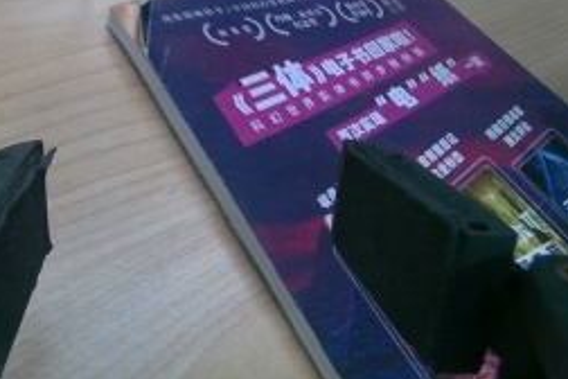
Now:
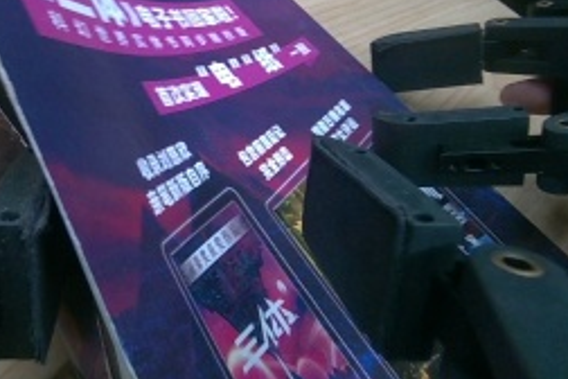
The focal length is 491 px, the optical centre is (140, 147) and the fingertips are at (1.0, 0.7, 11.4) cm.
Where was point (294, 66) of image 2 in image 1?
[468, 78]
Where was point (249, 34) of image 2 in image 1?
[425, 53]
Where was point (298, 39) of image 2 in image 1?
[473, 53]
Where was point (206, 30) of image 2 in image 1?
[385, 58]
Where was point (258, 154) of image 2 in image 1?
[429, 161]
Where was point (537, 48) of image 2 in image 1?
out of view
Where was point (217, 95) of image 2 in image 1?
[394, 119]
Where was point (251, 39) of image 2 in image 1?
[428, 57]
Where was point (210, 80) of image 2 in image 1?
[388, 106]
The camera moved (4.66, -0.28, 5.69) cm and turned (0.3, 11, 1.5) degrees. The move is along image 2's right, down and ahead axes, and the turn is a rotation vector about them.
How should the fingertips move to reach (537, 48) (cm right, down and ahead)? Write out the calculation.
In image 1: out of view, so can't triangulate
Estimated depth ≈ 17.7 cm
Right of the camera ≈ 14.5 cm
Down from the camera ≈ -3.6 cm
From the fingertips = (right, down, depth) - fingertips = (14.5, -3.6, 17.7) - (1.0, 0.7, 11.4) = (13.5, -4.3, 6.3) cm
Is that point where the fingertips would close? no
